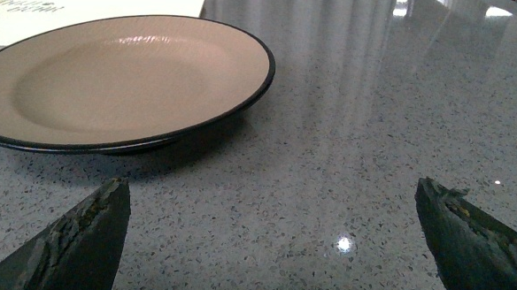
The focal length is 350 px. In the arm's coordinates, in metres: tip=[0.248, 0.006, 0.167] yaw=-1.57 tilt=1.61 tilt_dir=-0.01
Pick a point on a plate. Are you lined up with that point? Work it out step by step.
Plate: at (119, 84)
Where the gripper would land if it went straight down: below the image
Offset right in the image ≈ -0.107 m
Offset up in the image ≈ 0.193 m
Image right, in the arm's axes = (cos(yaw), sin(yaw)) = (cos(-1.57), sin(-1.57)) = (0.001, -1.000)
Image up, in the arm's axes = (-sin(yaw), cos(yaw)) = (1.000, 0.001)
Move = offset right × image right + offset up × image up = -0.107 × (0.001, -1.000) + 0.193 × (1.000, 0.001) = (0.193, 0.107) m
Goal = tip + move = (0.248, 0.006) + (0.193, 0.107) = (0.441, 0.113) m
Distance to move = √(0.193² + 0.107²) = 0.221 m
Lined up (within 0.02 m)? 0.221 ≥ 0.02, so no
